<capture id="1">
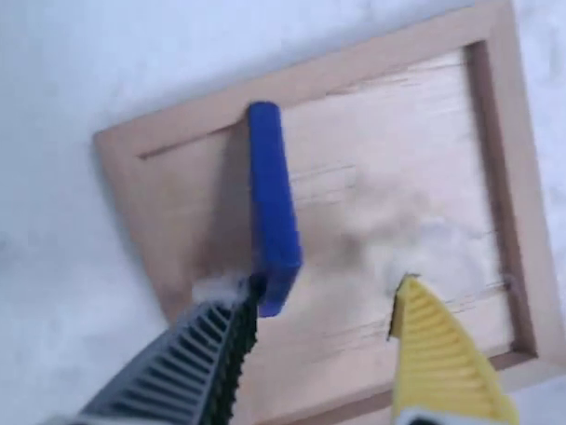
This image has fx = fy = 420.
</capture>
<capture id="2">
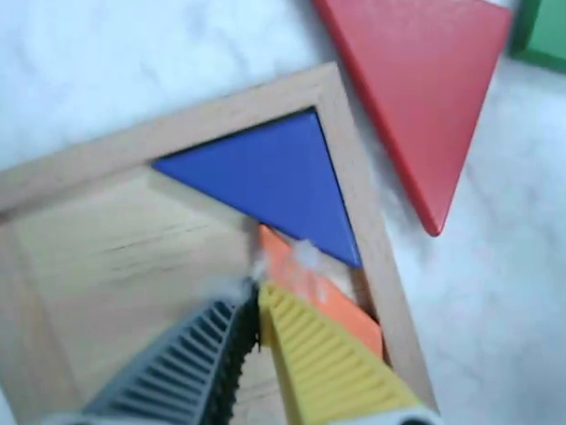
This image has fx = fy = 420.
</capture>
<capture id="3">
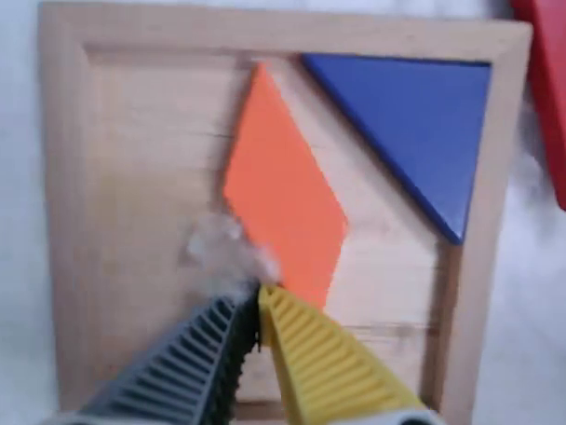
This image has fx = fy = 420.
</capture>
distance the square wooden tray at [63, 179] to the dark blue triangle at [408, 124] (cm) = 9.2
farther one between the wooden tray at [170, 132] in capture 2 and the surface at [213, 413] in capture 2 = wooden tray at [170, 132] in capture 2
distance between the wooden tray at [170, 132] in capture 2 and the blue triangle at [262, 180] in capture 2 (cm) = 2.9
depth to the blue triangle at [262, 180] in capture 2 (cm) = 12.2
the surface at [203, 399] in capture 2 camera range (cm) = 8.2
